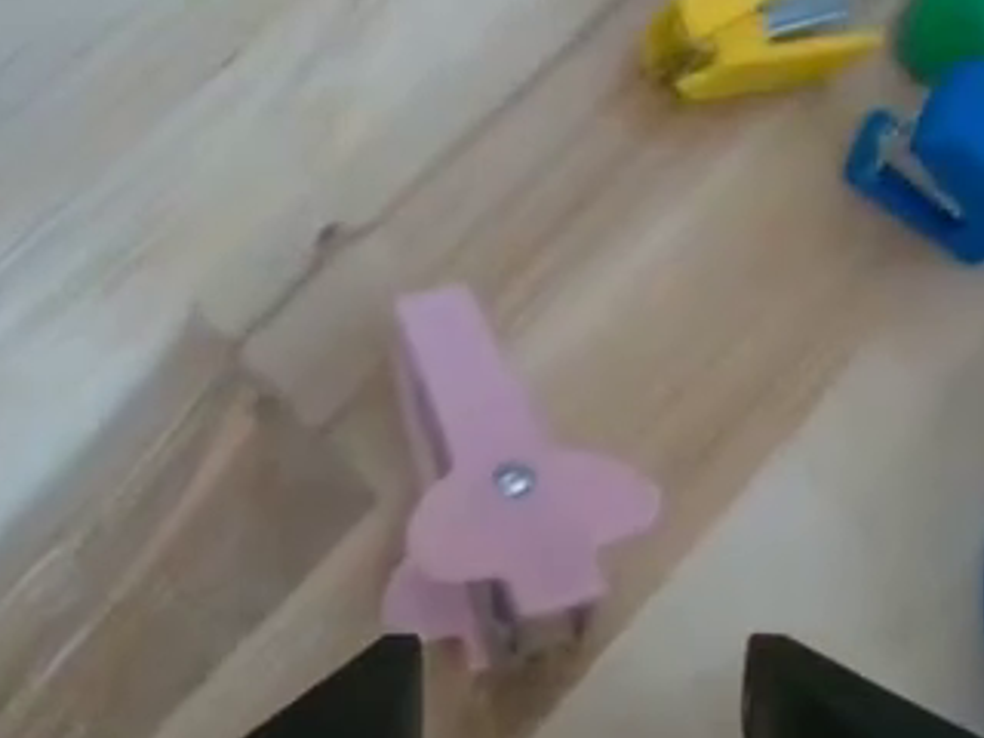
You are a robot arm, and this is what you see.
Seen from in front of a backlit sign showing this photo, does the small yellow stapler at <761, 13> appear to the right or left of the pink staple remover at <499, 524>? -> Right
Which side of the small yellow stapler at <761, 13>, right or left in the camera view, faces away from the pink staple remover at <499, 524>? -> Right
